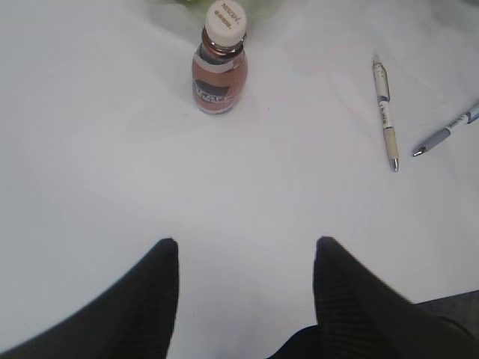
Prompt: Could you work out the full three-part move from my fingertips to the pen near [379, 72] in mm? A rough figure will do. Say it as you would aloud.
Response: One hundred seventy-three millimetres to the right, then sixteen millimetres up, then three hundred eighty-two millimetres forward.

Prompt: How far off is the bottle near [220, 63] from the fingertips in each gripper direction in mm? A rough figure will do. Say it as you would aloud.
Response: Twenty-one millimetres to the left, then forty-two millimetres up, then two hundred thirty-four millimetres forward.

